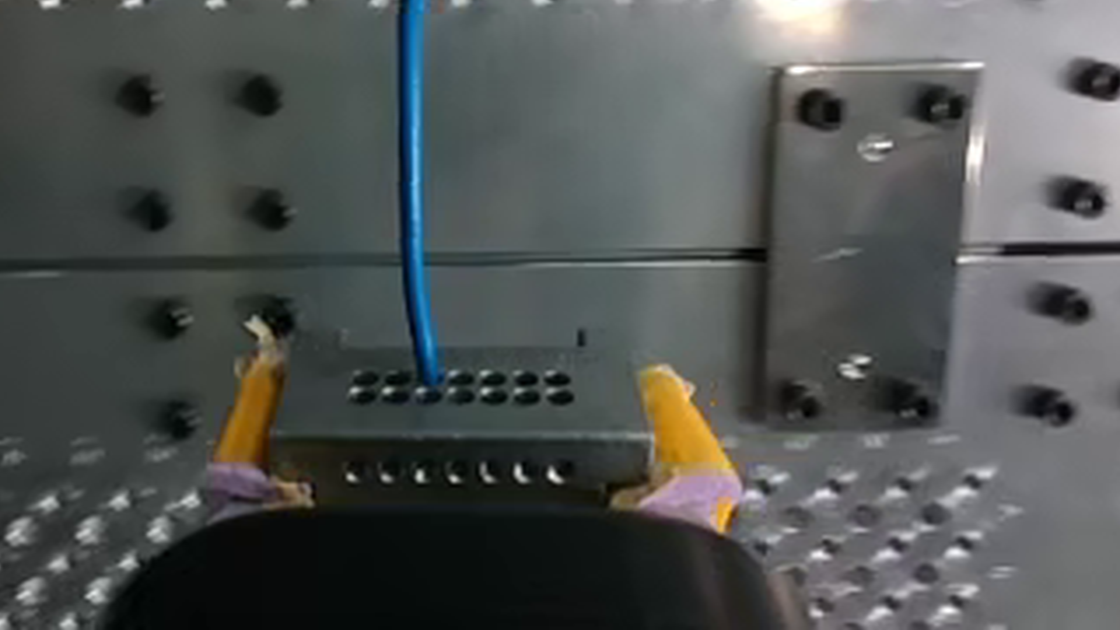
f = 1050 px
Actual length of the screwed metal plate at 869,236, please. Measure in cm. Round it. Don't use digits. ten centimetres
